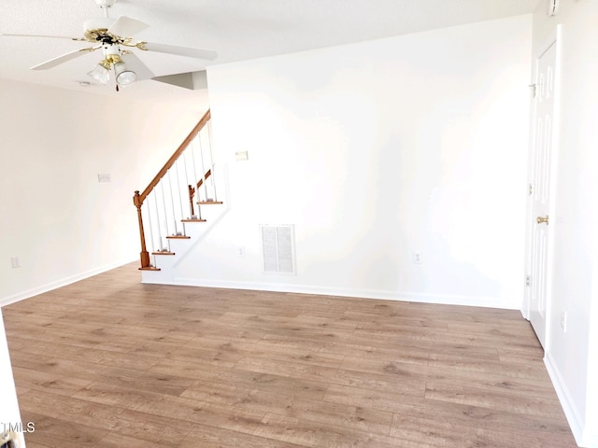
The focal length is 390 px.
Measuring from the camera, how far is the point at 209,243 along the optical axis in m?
4.63

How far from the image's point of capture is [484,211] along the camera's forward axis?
3.51 meters

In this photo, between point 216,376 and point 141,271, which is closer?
point 216,376

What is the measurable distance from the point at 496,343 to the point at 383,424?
4.36ft

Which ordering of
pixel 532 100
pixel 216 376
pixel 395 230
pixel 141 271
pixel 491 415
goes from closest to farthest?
pixel 491 415 < pixel 216 376 < pixel 532 100 < pixel 395 230 < pixel 141 271

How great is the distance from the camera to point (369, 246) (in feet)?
12.9

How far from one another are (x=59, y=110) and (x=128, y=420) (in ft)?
13.8

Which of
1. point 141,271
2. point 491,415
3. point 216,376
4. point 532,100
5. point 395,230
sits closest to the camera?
point 491,415

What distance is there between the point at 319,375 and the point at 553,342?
1491 mm

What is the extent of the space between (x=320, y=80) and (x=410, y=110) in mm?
941

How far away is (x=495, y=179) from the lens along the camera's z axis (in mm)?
3434

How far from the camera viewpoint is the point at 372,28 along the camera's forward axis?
3.31m

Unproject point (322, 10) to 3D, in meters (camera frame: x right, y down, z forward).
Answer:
(0.18, -1.57, 2.88)

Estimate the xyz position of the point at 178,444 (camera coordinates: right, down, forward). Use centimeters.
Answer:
(-61, 112, 199)

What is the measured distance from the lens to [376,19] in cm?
310

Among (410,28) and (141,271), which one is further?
(141,271)

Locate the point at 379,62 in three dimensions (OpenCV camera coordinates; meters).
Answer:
(0.75, -1.51, 3.65)

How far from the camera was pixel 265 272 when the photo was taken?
4.43m

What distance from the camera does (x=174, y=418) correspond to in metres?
2.20

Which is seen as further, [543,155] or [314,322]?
[314,322]

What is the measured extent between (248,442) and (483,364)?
64.1 inches

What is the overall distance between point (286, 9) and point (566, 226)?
2.33 m

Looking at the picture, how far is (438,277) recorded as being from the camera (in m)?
3.74
